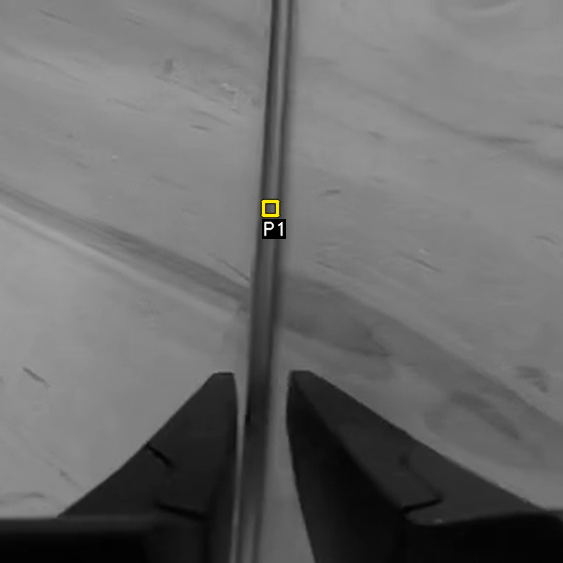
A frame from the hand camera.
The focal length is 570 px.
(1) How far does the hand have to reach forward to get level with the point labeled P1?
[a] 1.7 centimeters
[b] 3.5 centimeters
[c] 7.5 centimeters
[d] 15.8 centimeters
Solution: a
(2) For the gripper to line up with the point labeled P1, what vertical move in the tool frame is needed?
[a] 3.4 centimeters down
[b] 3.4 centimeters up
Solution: b
